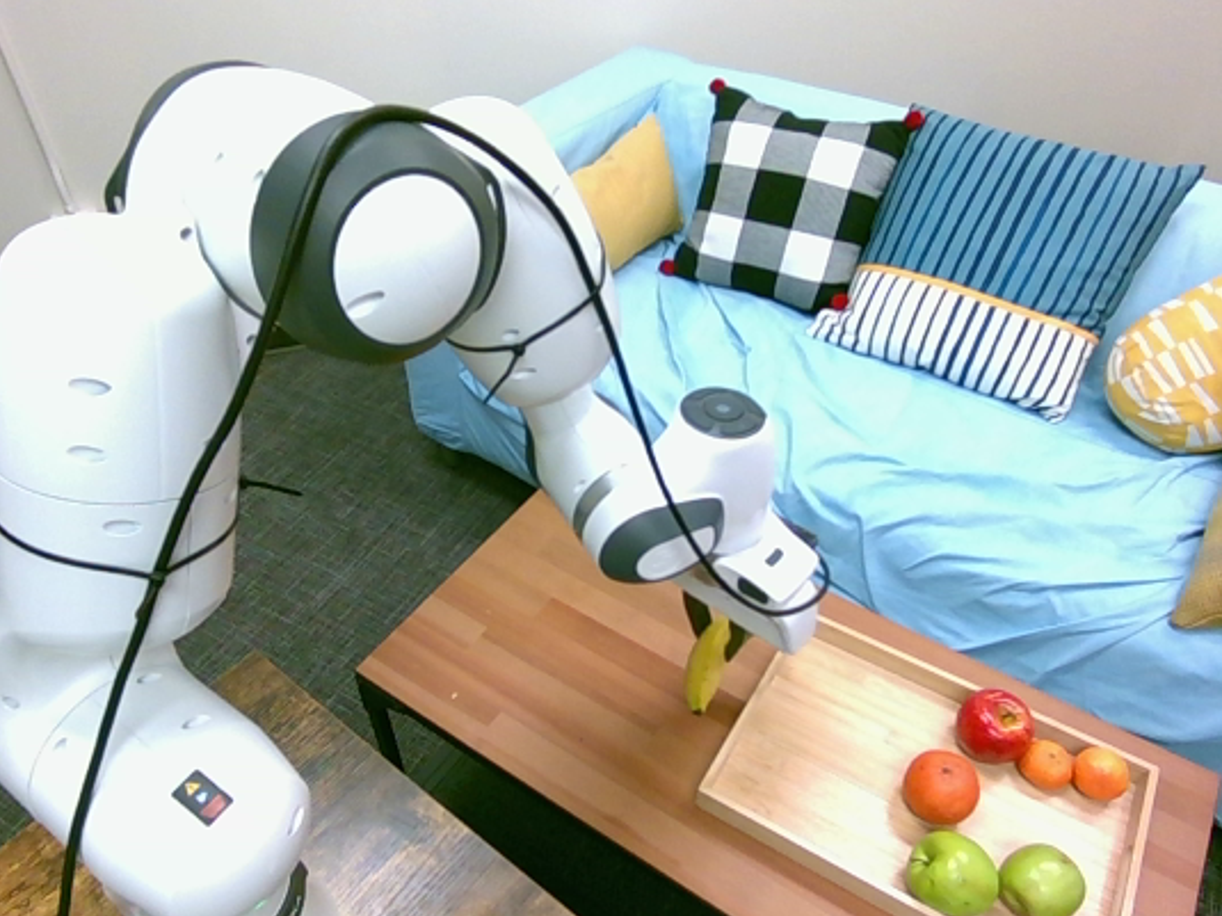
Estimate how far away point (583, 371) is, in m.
0.546
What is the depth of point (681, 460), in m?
0.730
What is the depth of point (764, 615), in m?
0.864
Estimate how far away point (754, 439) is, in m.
0.731
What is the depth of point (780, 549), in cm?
82.5
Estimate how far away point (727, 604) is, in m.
0.900
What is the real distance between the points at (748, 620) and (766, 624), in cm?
2.3
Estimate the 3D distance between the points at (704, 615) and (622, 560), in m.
0.265
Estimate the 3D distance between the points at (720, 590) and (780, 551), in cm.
8.9
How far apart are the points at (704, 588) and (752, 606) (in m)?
0.060
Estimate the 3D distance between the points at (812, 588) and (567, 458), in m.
0.259
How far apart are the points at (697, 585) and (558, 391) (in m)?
0.415
